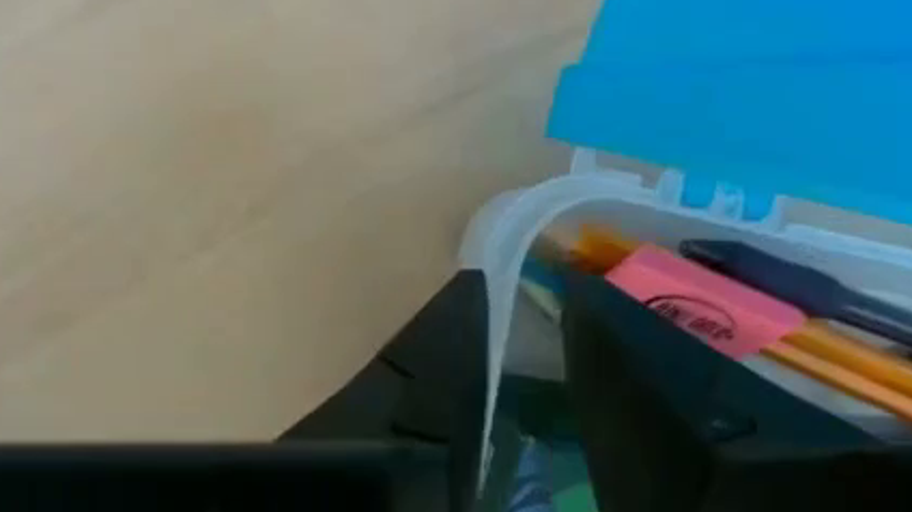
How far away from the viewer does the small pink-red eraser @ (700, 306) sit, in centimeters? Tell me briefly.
About 14.2 centimeters from the camera.

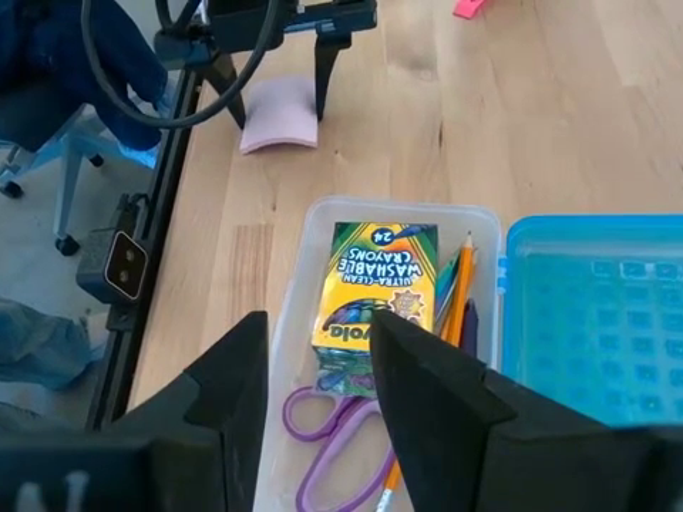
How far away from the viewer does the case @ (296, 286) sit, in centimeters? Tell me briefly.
About 34.0 centimeters from the camera.

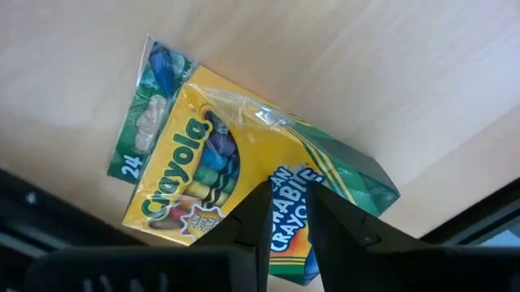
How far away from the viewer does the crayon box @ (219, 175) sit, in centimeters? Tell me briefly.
About 10.9 centimeters from the camera.

